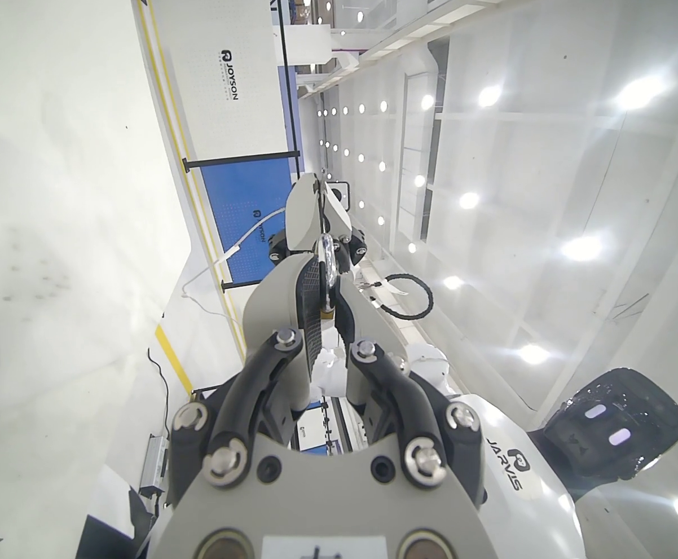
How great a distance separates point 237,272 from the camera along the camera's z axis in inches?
134.56

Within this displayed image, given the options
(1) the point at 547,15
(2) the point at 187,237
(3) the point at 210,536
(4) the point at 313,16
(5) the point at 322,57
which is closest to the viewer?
(3) the point at 210,536

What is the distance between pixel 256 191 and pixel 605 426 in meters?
3.022

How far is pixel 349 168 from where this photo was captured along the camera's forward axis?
720.1 centimetres

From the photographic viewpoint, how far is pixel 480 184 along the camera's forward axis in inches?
164.73

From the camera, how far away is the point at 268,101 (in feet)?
8.007

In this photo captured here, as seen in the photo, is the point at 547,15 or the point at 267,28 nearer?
the point at 267,28

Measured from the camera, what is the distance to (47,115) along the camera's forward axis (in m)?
0.221

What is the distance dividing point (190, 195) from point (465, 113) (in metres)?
4.129

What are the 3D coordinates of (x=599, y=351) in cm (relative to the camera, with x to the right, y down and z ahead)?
(333.9, 92.3, 329.8)

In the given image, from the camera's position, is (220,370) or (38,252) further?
(220,370)

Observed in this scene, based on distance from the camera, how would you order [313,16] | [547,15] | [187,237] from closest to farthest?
1. [187,237]
2. [547,15]
3. [313,16]

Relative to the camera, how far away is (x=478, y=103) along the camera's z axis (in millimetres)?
3901

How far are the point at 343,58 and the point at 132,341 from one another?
7.020m

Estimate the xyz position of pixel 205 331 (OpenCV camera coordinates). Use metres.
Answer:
(-1.366, 0.531, 2.698)

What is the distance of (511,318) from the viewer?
4.218 meters

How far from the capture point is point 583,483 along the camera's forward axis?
435 mm

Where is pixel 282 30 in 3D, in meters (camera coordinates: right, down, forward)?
(-0.498, -2.188, 2.263)

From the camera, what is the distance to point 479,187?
4.227 m

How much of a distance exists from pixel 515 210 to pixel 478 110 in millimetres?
1587

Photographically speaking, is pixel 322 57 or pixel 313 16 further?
pixel 313 16

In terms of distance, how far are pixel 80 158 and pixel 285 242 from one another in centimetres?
25.7

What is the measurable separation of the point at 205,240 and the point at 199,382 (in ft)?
5.225
